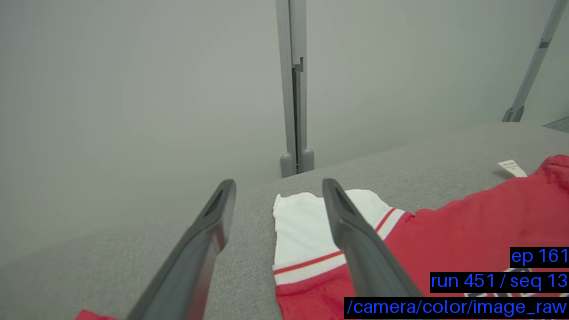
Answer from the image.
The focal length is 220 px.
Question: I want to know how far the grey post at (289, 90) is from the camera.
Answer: roughly 0.579 metres

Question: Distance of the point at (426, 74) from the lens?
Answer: roughly 0.698 metres

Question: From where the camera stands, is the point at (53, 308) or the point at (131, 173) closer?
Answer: the point at (53, 308)

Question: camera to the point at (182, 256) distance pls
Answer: roughly 0.066 metres

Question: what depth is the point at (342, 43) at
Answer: roughly 0.559 metres

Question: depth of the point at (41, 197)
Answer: roughly 0.478 metres

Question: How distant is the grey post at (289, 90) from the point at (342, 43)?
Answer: roughly 0.183 metres

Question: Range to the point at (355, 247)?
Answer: roughly 0.071 metres

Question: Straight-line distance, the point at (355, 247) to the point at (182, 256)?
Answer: roughly 0.055 metres

